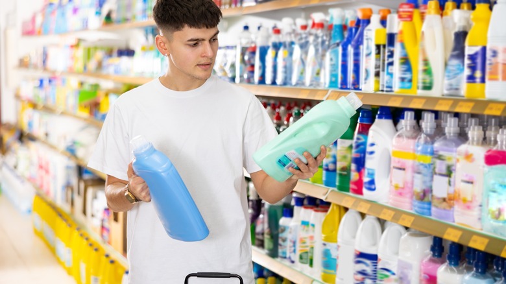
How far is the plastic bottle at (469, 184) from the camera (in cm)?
188.9
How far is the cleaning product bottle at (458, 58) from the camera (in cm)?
193.5
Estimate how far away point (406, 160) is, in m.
2.156
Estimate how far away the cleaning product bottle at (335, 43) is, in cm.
250.2
